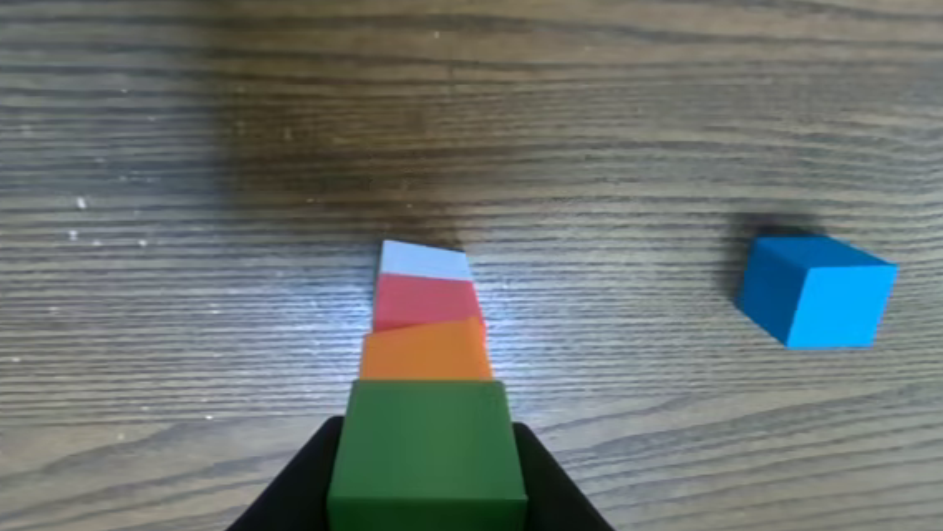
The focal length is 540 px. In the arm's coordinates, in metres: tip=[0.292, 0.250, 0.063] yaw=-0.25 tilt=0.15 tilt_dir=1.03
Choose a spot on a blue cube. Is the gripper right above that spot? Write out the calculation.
Blue cube: pixel (816, 289)
Going straight down, the gripper lands at: (425, 449)
Gap right in the picture ~ 0.111 m
Gap up in the picture ~ 0.011 m
Picture right, in the arm's axes = (cos(yaw), sin(yaw)) = (cos(-0.25), sin(-0.25)) = (0.969, -0.247)
Picture up, in the arm's axes = (-sin(yaw), cos(yaw)) = (0.247, 0.969)
Move = gap right * picture right + gap up * picture up = 0.111 * (0.969, -0.247) + 0.011 * (0.247, 0.969) = (0.110, -0.017) m
Goal = tip + move = (0.292, 0.250) + (0.110, -0.017) = (0.402, 0.233) m
Length of the move = sqrt(0.110**2 + (-0.017)**2) = 0.111 m
Lined up (within 0.02 m)? 0.111 >= 0.02, so no
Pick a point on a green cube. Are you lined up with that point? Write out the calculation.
Green cube: pixel (426, 487)
Going straight down, the gripper lands at: (425, 449)
Gap right in the picture ~ -0.001 m
Gap up in the picture ~ 0.012 m, after correcting for the viewing angle (in raw pixels, the point is below the landing spot)
Picture right, in the arm's axes = (cos(yaw), sin(yaw)) = (cos(-0.25), sin(-0.25)) = (0.969, -0.247)
Picture up, in the arm's axes = (-sin(yaw), cos(yaw)) = (0.247, 0.969)
Move = gap right * picture right + gap up * picture up = -0.001 * (0.969, -0.247) + 0.012 * (0.247, 0.969) = (0.002, 0.012) m
Goal = tip + move = (0.292, 0.250) + (0.002, 0.012) = (0.294, 0.262) m
Length of the move = sqrt(0.002**2 + 0.012**2) = 0.012 m
Lined up (within 0.02 m)? 0.012 < 0.02, so yes
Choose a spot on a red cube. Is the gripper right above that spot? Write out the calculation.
Red cube: pixel (425, 302)
Going straight down, the gripper lands at: (425, 449)
Gap right in the picture ~ 0.001 m
Gap up in the picture ~ 0.014 m
Picture right, in the arm's axes = (cos(yaw), sin(yaw)) = (cos(-0.25), sin(-0.25)) = (0.969, -0.247)
Picture up, in the arm's axes = (-sin(yaw), cos(yaw)) = (0.247, 0.969)
Move = gap right * picture right + gap up * picture up = 0.001 * (0.969, -0.247) + 0.014 * (0.247, 0.969) = (0.004, 0.013) m
Goal = tip + move = (0.292, 0.250) + (0.004, 0.013) = (0.296, 0.263) m
Length of the move = sqrt(0.004**2 + 0.013**2) = 0.014 m
Lined up (within 0.02 m)? 0.014 < 0.02, so yes
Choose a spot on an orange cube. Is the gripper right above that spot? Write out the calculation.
Orange cube: pixel (425, 352)
Going straight down, the gripper lands at: (425, 449)
Gap right in the picture ~ 0.000 m
Gap up in the picture ~ 0.011 m
Picture right, in the arm's axes = (cos(yaw), sin(yaw)) = (cos(-0.25), sin(-0.25)) = (0.969, -0.247)
Picture up, in the arm's axes = (-sin(yaw), cos(yaw)) = (0.247, 0.969)
Move = gap right * picture right + gap up * picture up = 0.000 * (0.969, -0.247) + 0.011 * (0.247, 0.969) = (0.003, 0.011) m
Goal = tip + move = (0.292, 0.250) + (0.003, 0.011) = (0.295, 0.261) m
Length of the move = sqrt(0.003**2 + 0.011**2) = 0.011 m
Lined up (within 0.02 m)? 0.011 < 0.02, so yes
